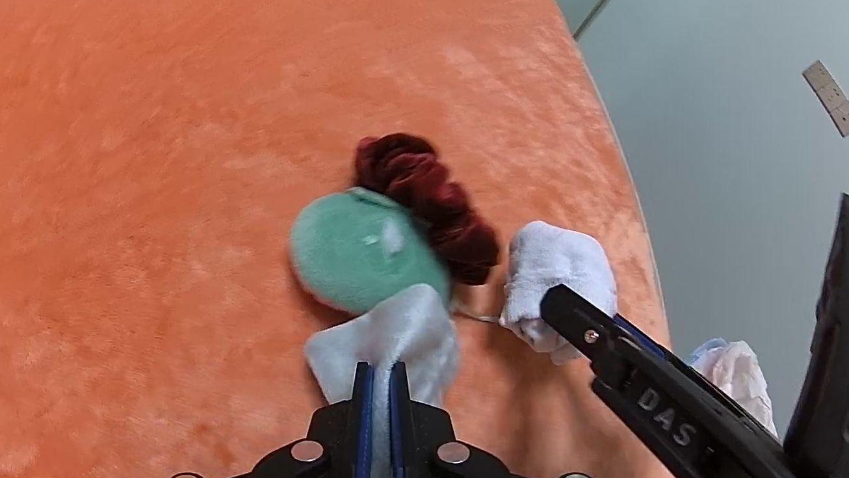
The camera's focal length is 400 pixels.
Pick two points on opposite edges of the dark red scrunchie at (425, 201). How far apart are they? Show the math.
Physical size ≈ 8.3 cm
Edges: (364, 138), (496, 264)
Size in pixels = √((496 − 364)² + (264 − 138)²) = 182 px
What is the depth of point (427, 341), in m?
0.134
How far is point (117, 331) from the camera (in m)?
0.138
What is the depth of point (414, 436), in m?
0.081
